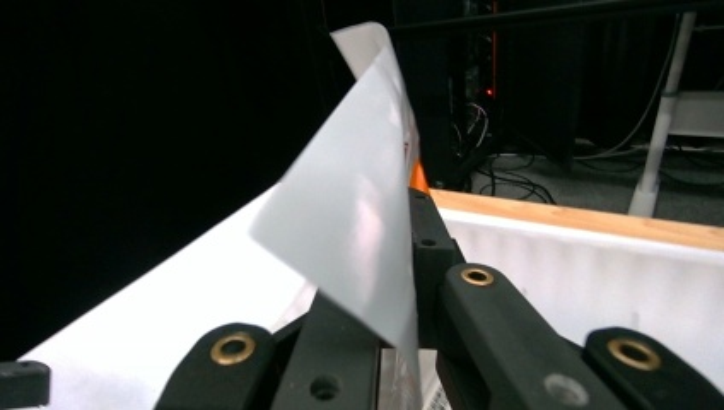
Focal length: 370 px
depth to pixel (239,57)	109.5 centimeters
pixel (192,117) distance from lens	100.0 centimeters
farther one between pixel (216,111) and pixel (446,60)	Pixel (446,60)
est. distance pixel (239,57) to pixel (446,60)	75.1 centimeters
